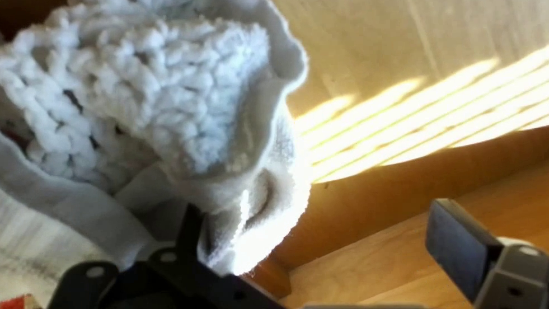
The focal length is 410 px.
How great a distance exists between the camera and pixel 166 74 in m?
0.120

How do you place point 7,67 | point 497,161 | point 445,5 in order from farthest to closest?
point 497,161 > point 445,5 > point 7,67

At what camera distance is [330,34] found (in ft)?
0.605

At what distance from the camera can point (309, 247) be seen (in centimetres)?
28.7

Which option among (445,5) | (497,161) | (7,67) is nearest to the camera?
(7,67)

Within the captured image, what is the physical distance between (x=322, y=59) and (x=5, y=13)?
135 mm

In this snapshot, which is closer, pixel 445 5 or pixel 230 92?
pixel 230 92

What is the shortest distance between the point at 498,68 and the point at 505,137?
0.051 meters

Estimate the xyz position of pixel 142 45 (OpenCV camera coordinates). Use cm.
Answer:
(-3.9, -3.2, 11.9)

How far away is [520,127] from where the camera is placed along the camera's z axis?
23.7 centimetres

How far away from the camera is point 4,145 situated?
11.7 centimetres

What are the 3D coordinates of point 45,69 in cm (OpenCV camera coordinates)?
(-6.8, -2.5, 11.8)

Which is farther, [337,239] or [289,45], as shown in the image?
[337,239]

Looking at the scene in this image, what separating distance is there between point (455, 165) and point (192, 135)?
18.4 cm

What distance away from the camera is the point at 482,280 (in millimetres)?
132

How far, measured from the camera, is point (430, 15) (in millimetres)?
185

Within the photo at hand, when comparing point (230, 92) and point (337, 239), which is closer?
point (230, 92)

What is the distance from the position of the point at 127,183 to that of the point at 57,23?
55 millimetres

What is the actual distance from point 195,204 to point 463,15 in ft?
0.470

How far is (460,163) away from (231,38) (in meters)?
0.180

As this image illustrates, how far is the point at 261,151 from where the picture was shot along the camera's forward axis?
0.129 meters

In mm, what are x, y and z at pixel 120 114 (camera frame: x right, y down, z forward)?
(-47, -12, 121)

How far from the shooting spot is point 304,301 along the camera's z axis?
282 millimetres
